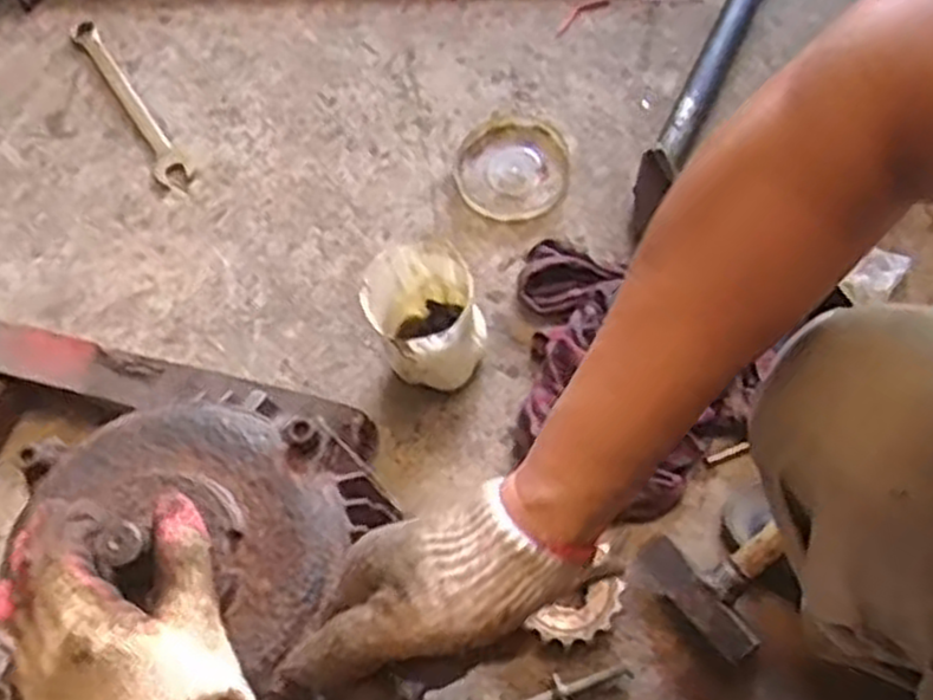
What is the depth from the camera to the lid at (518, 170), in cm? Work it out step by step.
Edge pixels: (452, 170), (570, 170)
Physical size across the line of sight ≈ 12.0 cm
Size in pixels = 570 - 452 = 118 px
Focal length ≈ 910 px
Depth = focal length · physical size / size in pixels = 910 · 12.0 / 118 = 92.5 cm
